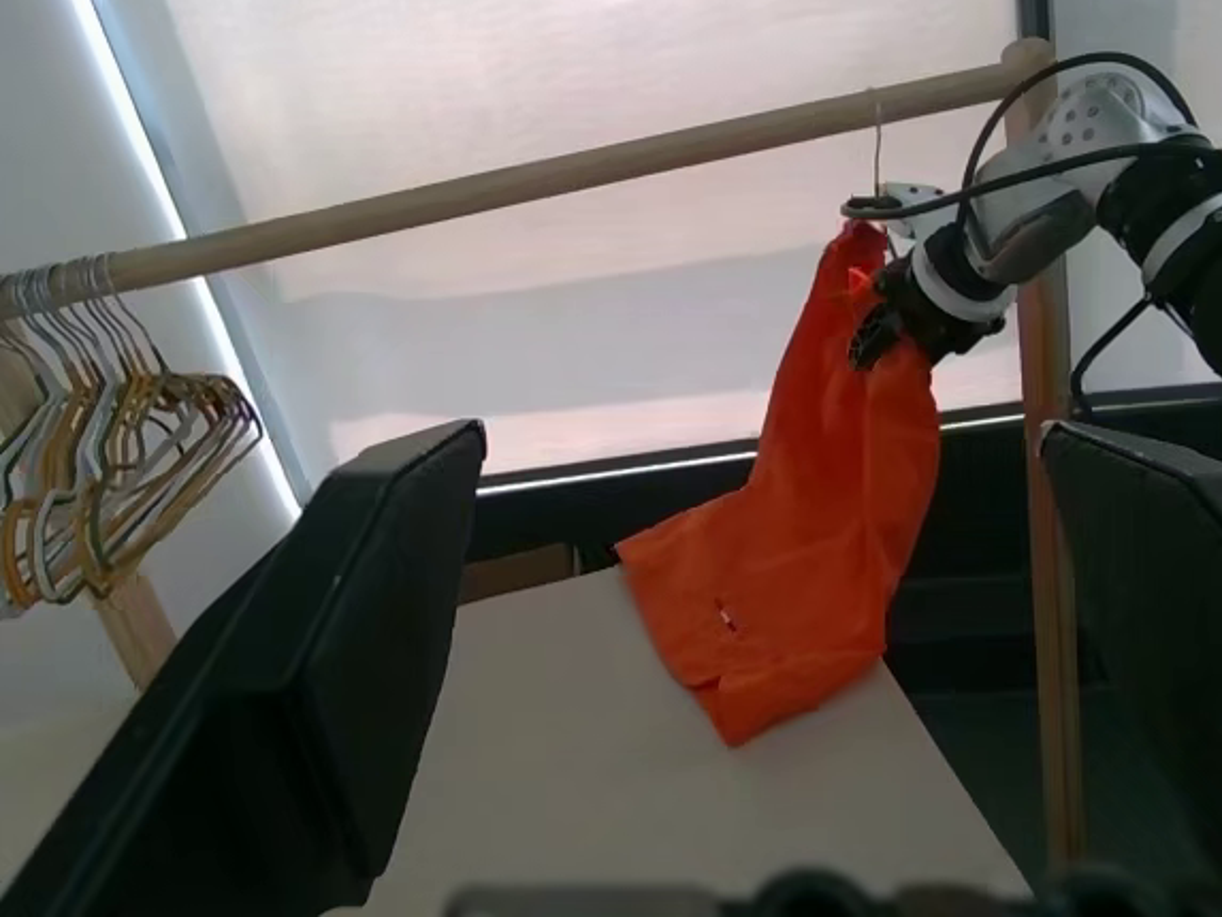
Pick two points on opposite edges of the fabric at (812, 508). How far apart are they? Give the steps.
Physical size ~ 26.5 cm
Opposite edges: (689, 687), (920, 354)
Size in the image = sqrt((920 - 689)**2 + (687 - 354)**2) = 405 px
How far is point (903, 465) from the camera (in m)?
0.565
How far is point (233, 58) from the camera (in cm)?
103.8
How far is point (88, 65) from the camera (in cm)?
98.9
